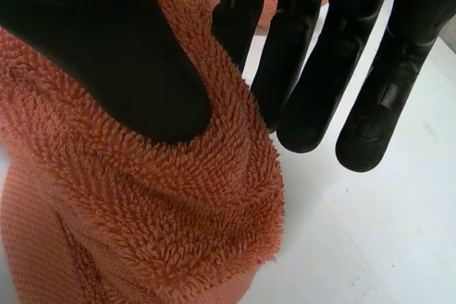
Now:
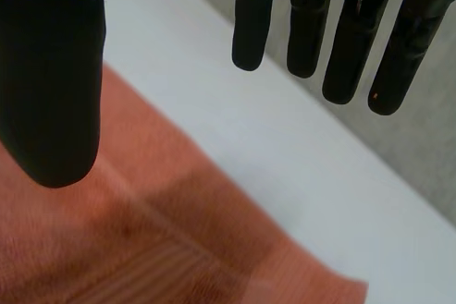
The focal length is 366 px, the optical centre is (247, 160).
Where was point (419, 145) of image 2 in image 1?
out of view
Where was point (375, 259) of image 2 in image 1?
out of view
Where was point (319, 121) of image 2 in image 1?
out of view
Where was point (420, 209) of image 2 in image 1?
out of view
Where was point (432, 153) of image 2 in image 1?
out of view
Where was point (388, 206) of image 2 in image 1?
out of view
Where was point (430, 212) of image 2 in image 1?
out of view
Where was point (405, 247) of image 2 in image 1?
out of view
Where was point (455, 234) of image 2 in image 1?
out of view
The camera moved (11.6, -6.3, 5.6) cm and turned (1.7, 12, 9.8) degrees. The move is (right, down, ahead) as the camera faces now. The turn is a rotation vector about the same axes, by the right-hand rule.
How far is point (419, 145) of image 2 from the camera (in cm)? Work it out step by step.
In image 1: out of view, so can't triangulate
Depth by eye ≈ 56.1 cm
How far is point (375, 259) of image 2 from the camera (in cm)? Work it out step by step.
In image 1: out of view, so can't triangulate
Depth by eye ≈ 46.0 cm
